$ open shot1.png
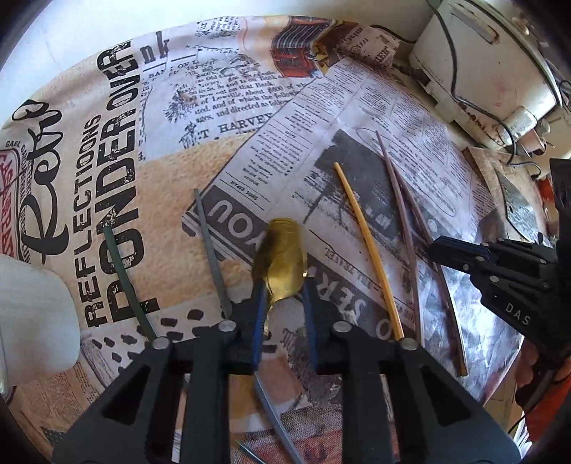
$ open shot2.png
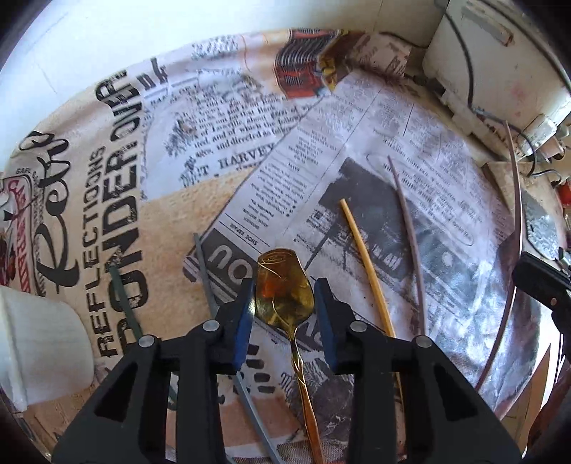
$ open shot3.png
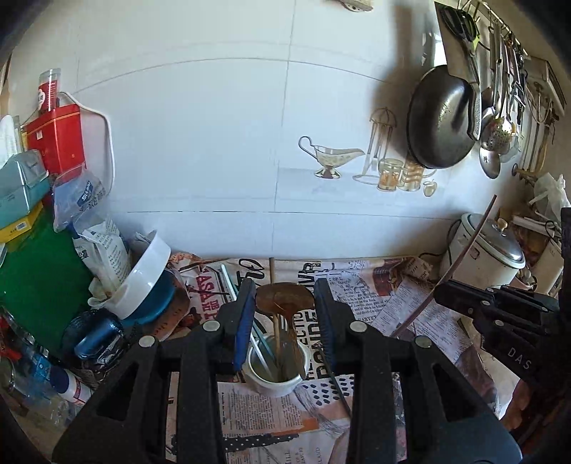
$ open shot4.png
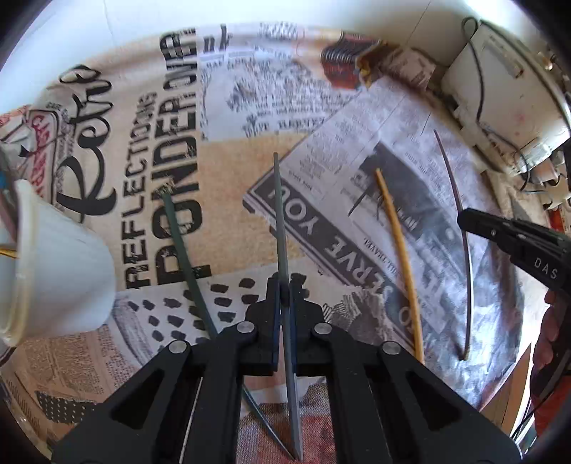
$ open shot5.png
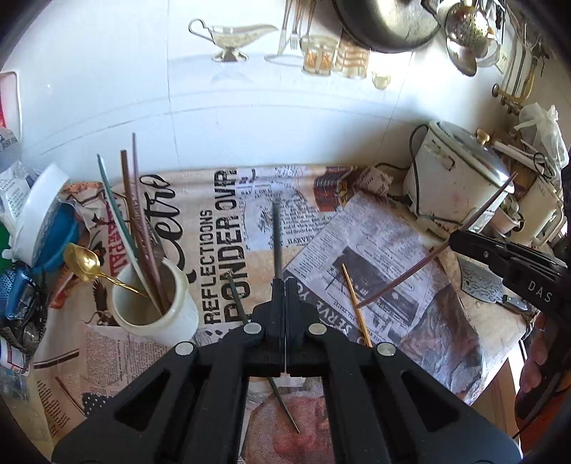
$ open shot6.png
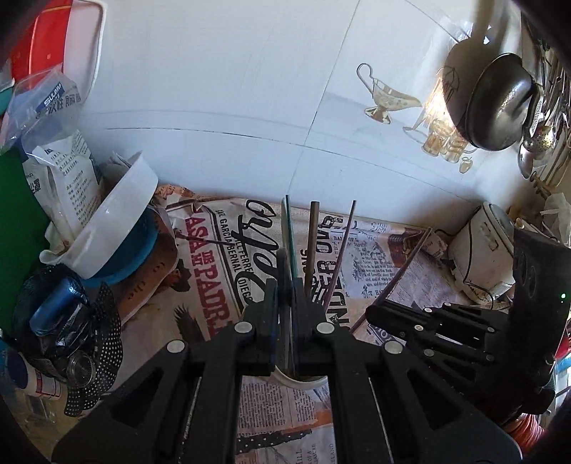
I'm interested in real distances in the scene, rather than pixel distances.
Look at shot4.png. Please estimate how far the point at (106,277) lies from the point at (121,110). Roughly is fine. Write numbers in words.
Nineteen centimetres.
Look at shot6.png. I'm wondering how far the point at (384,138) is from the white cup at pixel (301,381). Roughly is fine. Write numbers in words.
Thirty-six centimetres.
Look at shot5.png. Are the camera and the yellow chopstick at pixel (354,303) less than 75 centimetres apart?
Yes.
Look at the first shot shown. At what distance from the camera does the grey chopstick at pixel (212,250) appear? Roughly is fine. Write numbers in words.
Thirteen centimetres.
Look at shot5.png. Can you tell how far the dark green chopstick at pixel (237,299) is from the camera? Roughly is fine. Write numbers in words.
Twenty-eight centimetres.
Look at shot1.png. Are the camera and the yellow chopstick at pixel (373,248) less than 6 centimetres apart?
No.
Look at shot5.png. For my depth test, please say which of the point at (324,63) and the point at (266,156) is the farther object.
The point at (266,156).
